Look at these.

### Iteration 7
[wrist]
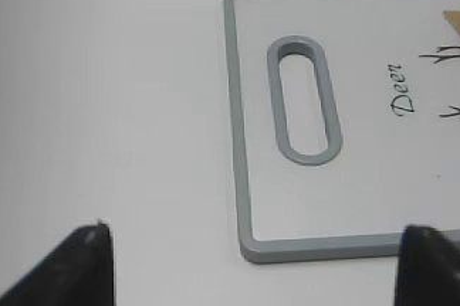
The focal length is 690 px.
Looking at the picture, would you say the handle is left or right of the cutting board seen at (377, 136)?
left
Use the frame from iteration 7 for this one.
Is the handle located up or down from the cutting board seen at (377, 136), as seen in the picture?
up

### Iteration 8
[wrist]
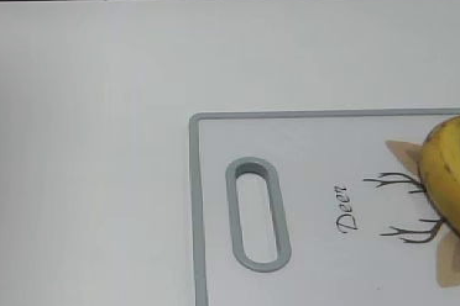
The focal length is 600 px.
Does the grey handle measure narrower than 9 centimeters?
yes
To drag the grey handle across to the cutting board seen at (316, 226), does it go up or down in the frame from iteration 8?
down
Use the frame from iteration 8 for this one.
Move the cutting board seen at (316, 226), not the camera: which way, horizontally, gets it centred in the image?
left
